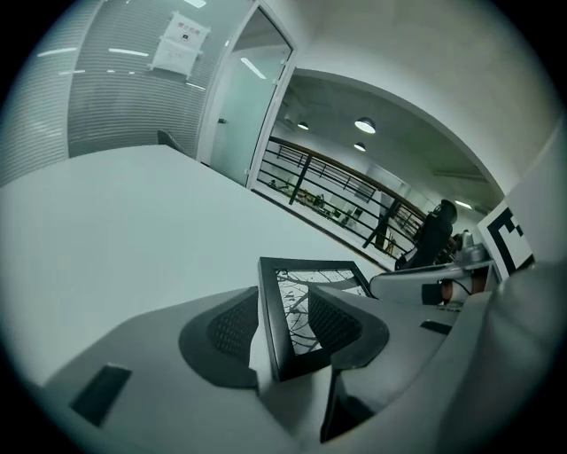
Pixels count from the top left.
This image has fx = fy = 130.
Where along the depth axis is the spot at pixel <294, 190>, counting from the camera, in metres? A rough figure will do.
The camera is separated from the spot at pixel <294, 190> by 2.11 metres.
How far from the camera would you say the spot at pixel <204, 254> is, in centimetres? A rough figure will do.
The range from the camera to the spot at pixel <204, 254> is 16 centimetres.
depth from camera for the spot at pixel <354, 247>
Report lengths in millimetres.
In camera coordinates, the spot at pixel <354, 247> has a depth of 1958 millimetres.
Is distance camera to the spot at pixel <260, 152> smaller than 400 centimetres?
Yes
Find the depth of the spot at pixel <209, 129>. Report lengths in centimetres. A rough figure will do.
Along the camera's viewing axis, the spot at pixel <209, 129> is 194 centimetres out.
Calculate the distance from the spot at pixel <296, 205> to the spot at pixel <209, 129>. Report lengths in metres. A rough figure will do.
The direct distance between the spot at pixel <296, 205> and the spot at pixel <209, 129> works out to 2.14 metres.
